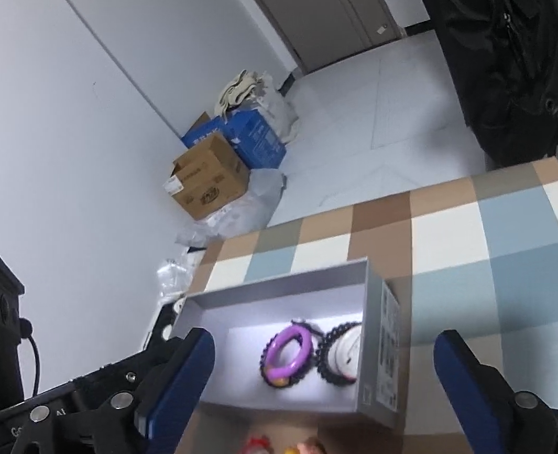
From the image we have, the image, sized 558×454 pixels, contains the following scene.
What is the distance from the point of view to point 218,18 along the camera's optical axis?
1.73 meters

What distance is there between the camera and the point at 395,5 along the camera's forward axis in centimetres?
174.3

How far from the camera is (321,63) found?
2.26 metres

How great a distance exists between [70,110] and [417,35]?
209.8 cm

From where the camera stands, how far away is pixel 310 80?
2175 millimetres

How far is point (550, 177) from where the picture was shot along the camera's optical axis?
7.83 inches

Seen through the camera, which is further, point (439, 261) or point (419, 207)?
point (419, 207)

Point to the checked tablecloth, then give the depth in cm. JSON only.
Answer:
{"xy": [516, 257], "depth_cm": 18.2}

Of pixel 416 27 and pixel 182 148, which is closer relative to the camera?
pixel 182 148

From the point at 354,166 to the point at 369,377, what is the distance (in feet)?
3.46

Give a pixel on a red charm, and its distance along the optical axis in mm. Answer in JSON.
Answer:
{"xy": [254, 452], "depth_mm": 189}

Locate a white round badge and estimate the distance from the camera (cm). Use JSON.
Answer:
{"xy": [349, 353], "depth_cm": 20.6}

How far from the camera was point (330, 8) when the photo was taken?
1904 millimetres

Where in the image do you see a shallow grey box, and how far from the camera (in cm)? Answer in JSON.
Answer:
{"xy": [375, 353], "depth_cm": 16.2}

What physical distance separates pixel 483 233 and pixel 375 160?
93.1 centimetres

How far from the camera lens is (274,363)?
0.24 m

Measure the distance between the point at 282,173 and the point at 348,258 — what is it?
3.412 feet

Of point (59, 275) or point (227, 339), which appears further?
point (59, 275)

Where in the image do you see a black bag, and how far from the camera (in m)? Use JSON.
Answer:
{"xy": [495, 16], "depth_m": 0.233}

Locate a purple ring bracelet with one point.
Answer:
[288,350]

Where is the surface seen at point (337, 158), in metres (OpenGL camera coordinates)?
(0.226, 0.272, -1.237)

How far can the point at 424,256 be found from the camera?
0.24m

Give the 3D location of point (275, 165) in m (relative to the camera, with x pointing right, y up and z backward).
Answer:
(-0.020, 0.273, -1.437)
